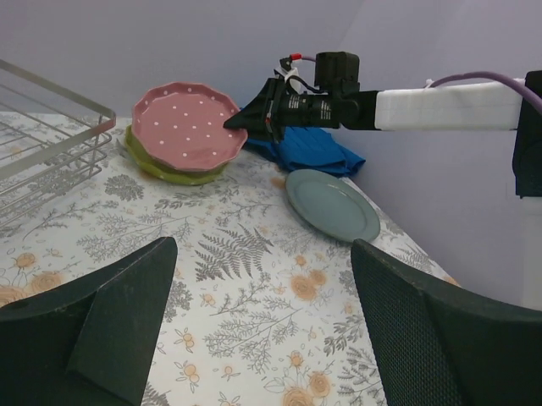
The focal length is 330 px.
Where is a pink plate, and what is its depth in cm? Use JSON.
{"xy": [179, 117], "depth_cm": 58.2}
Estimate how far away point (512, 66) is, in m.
0.618
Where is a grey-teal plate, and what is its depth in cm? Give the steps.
Position in the image: (320, 198)
Opposite edges: (288, 176), (376, 237)
Size in pixels = sqrt((376 - 288)**2 + (237 - 176)**2) = 107 px
True size ~ 21.5 cm
Distance from the camera = focal length * true size / size in pixels = 330 * 21.5 / 107 = 66.3 cm
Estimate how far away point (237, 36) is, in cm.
71.0
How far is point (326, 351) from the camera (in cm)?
43.4
